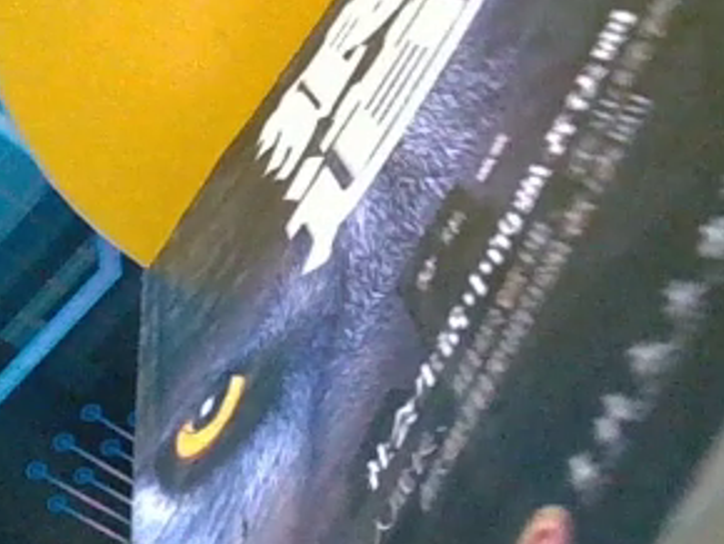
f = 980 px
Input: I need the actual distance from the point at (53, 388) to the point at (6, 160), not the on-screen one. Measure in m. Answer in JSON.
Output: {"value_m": 0.212}
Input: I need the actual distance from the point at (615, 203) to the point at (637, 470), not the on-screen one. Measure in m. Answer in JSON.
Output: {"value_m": 0.021}
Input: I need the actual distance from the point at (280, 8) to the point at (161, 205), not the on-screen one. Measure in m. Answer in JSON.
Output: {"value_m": 0.058}
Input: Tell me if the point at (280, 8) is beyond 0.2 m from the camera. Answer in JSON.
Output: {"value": true}
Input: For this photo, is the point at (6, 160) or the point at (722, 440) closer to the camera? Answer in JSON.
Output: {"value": "point at (722, 440)"}
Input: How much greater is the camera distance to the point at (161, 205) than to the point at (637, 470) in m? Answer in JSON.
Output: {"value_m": 0.192}
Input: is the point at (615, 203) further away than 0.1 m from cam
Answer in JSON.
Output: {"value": false}
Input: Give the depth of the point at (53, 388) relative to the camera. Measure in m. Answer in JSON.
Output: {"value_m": 0.849}
